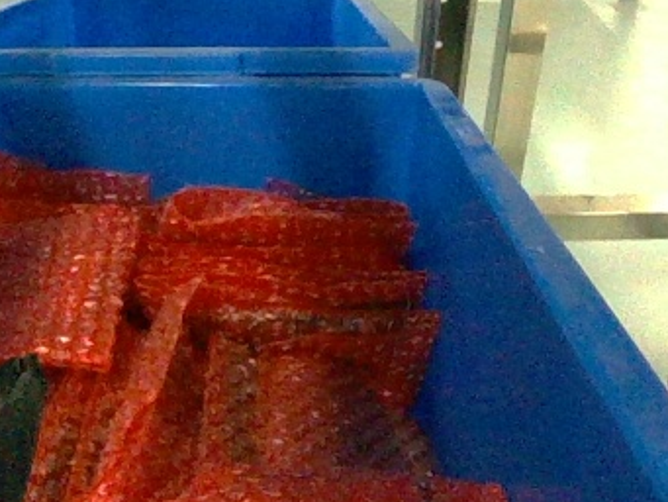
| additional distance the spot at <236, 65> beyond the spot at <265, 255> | 8.1 centimeters |
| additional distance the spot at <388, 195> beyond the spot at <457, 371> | 14.8 centimeters |
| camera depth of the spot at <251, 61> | 49.7 centimeters |
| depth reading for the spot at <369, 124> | 49.4 centimeters |
